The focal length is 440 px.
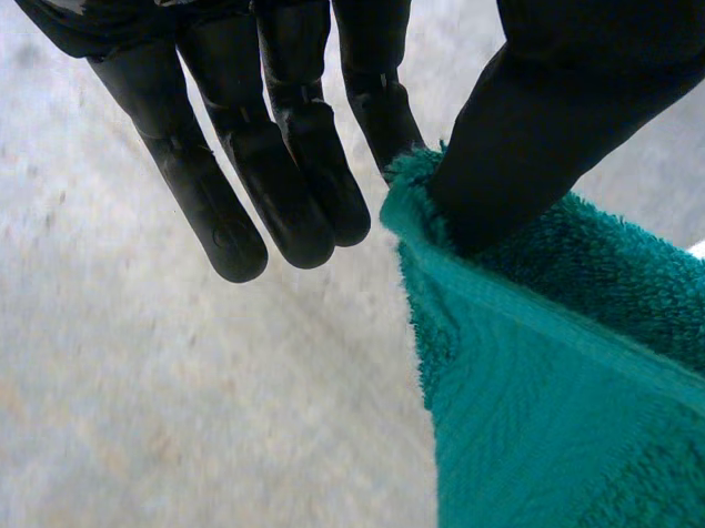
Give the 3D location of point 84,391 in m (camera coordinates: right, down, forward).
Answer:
(-0.360, 0.171, 0.581)

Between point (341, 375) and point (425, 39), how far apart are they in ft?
2.358

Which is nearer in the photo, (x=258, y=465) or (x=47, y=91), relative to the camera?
(x=258, y=465)

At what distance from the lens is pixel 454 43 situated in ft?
3.057

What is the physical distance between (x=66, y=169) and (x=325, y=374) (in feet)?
1.687

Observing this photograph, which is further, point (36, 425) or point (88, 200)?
point (88, 200)

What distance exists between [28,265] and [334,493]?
542mm

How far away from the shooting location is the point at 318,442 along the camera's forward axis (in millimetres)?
616

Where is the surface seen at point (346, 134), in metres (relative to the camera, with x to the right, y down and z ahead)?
(-0.010, -0.237, 0.799)

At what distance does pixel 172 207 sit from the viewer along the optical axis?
27.13 inches

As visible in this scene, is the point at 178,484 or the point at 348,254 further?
the point at 348,254

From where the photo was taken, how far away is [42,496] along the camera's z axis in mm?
535

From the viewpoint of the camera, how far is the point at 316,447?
613mm

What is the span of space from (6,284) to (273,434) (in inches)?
16.92

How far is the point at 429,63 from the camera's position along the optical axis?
90.2 centimetres

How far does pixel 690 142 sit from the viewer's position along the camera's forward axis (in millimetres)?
969

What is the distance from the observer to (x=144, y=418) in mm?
584

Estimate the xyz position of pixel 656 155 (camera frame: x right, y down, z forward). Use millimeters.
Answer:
(659, -235, 936)

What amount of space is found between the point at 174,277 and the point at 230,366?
15.9 cm

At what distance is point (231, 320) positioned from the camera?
2.133 feet

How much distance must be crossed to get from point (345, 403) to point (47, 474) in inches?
15.43
